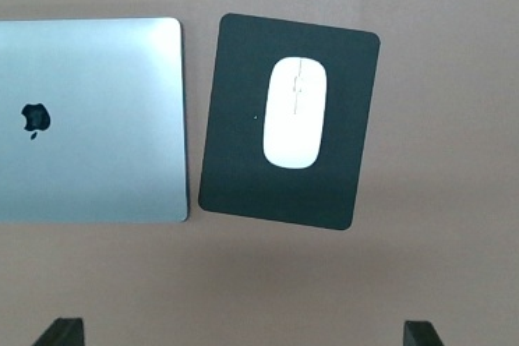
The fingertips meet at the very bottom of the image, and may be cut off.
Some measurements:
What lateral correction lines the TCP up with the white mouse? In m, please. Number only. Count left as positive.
-0.03
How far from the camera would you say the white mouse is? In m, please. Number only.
0.55
